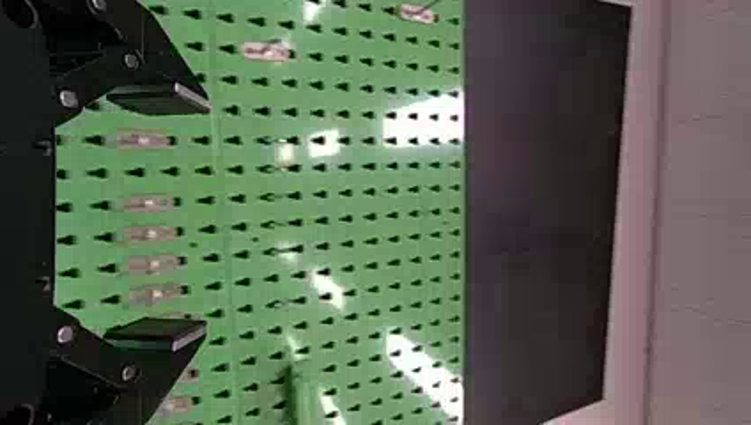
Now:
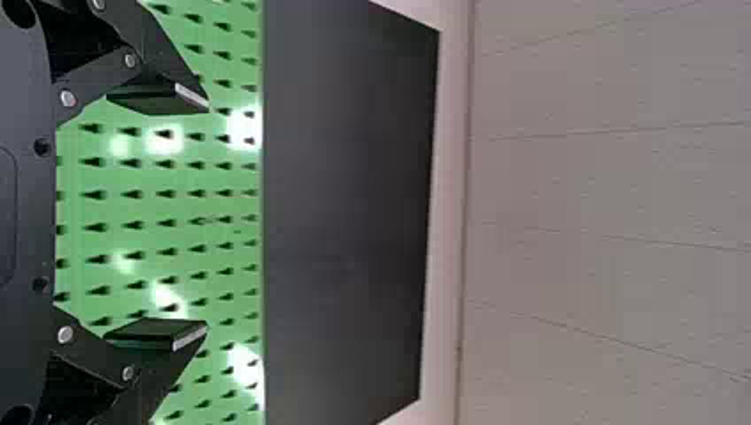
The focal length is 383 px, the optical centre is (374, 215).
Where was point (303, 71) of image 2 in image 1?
[494, 72]
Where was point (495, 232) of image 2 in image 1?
[699, 225]
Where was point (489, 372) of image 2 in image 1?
[691, 383]
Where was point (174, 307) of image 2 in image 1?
[397, 285]
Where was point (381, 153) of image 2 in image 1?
[567, 144]
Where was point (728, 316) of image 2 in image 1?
out of view
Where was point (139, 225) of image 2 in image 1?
[372, 217]
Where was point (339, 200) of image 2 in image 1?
[525, 193]
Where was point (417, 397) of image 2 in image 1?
[600, 397]
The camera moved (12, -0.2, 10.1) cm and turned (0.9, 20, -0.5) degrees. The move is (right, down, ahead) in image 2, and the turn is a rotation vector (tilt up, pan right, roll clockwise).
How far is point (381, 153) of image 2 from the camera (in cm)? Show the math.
Match in image 1: (567, 144)
Lens distortion: small
Corrected for the turn = (567, 144) rotated by (-0.9, -20, 0.5) degrees = (420, 158)
Disparity in x = 420 − 381 = 39 px
Pixels from centre = 420 − 374 = 46 px
Depth = (focal length × move right − pixels from centre × move ahead) / disparity = (383 × 12 − 46 × 10.1) / 39 = (4596 − 464.6) / 39 = 4131.4 / 39 = 105.9 cm
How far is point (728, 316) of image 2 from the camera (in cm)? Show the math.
Match in image 1: out of view, so can't triangulate
Depth by eye ≈ 90.5 cm
